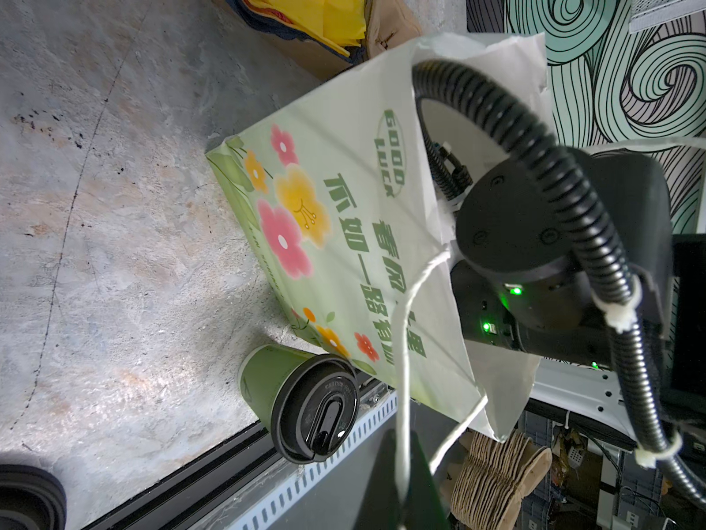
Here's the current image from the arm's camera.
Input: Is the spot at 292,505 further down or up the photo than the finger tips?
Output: down
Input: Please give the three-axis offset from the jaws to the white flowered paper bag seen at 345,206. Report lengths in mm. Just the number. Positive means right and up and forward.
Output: [-27, 46, 91]
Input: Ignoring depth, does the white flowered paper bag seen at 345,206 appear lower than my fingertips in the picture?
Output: no
